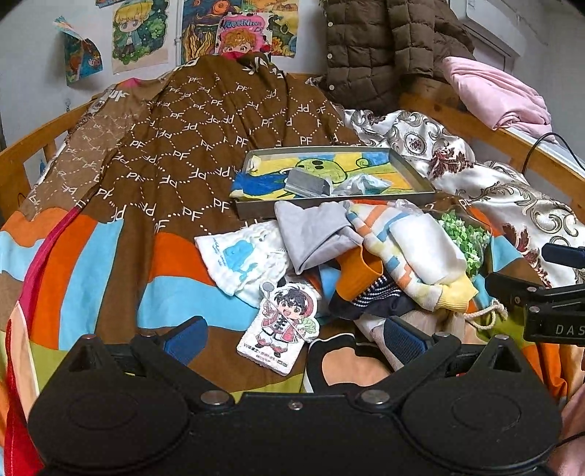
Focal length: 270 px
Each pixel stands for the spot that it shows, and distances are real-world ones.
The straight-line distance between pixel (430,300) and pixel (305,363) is 6 inches.
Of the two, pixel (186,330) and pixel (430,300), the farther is pixel (430,300).
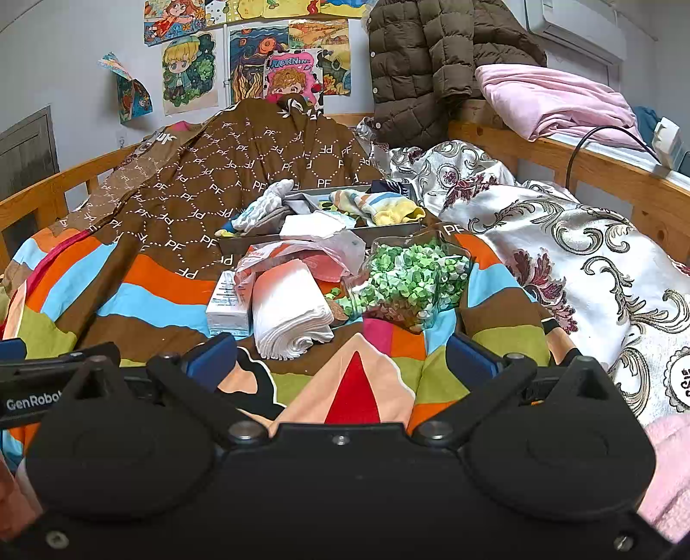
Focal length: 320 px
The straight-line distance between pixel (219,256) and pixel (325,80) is 43 inches.
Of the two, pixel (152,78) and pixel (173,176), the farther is pixel (152,78).
